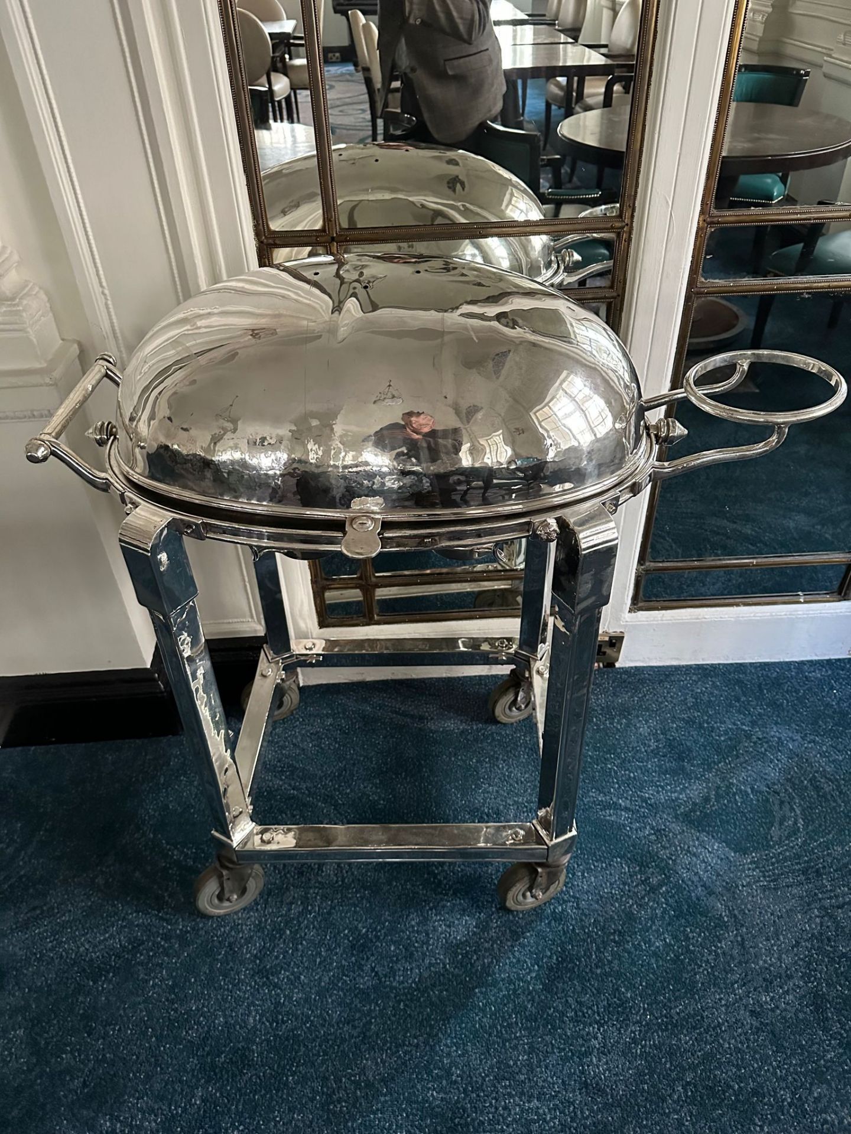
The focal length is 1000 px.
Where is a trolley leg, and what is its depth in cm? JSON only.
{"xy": [565, 695], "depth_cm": 173.3}
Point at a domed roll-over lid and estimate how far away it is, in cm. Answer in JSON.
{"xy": [382, 394], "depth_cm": 140.0}
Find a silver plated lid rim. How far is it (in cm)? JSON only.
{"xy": [398, 516], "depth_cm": 141.7}
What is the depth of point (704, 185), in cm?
191.8
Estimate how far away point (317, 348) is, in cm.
144.1
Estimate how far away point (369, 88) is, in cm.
180.1
